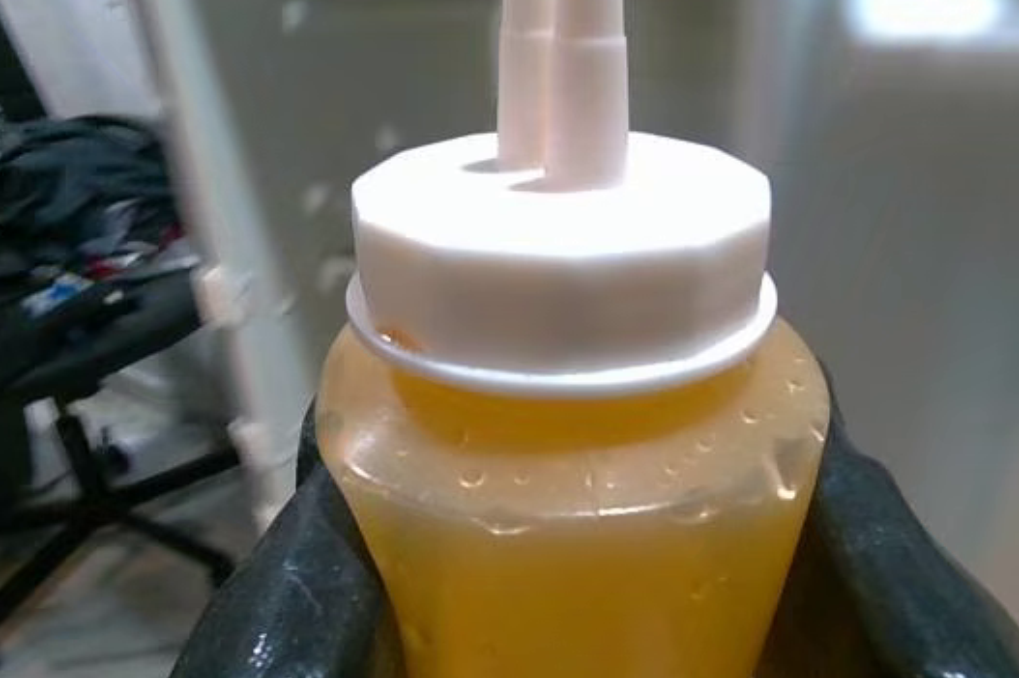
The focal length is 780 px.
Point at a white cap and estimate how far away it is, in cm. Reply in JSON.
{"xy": [565, 255], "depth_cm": 5.4}
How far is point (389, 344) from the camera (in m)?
0.062
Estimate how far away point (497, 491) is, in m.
0.057
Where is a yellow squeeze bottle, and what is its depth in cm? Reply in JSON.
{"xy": [575, 416], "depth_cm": 5.8}
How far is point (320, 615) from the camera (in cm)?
5.6
